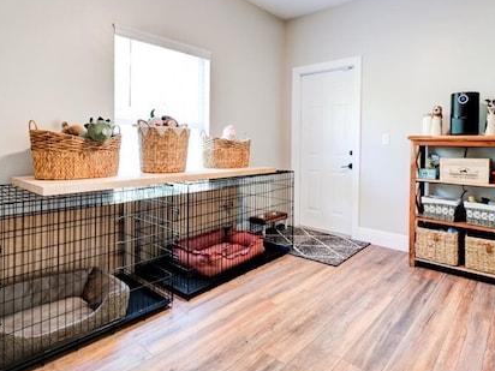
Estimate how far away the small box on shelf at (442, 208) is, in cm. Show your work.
Opposite edges: (421, 205), (464, 212)
Real span: about 37.5 cm
Span in pixels = sqrt((464 - 421)^2 + (212 - 205)^2) = 44 px
Focal length: about 320 px
Depth = focal length * real span / span in pixels = 320 * 37.5 / 44 = 272.7 cm
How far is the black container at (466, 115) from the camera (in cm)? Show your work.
Opposite edges: (465, 91), (464, 135)
Real span: about 36.2 cm
Span in pixels = sqrt((465 - 464)^2 + (135 - 91)^2) = 44 px
Depth = focal length * real span / span in pixels = 320 * 36.2 / 44 = 263.3 cm
